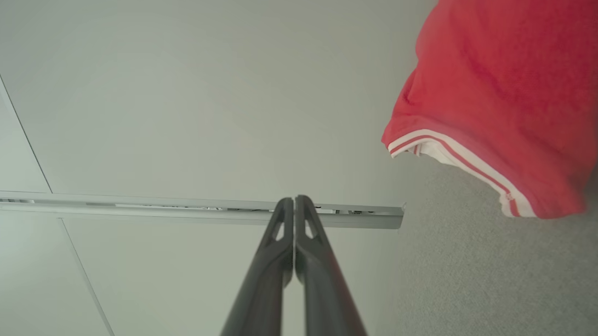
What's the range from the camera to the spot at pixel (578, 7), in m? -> 0.128 m.
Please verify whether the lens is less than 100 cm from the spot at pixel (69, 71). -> Yes
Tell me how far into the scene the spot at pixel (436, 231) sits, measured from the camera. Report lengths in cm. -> 30.6 cm from the camera.
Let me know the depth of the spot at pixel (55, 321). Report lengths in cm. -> It's roughly 100.5 cm from the lens.
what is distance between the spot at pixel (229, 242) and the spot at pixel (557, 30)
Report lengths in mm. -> 793 mm
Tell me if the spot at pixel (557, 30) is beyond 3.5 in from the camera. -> Yes
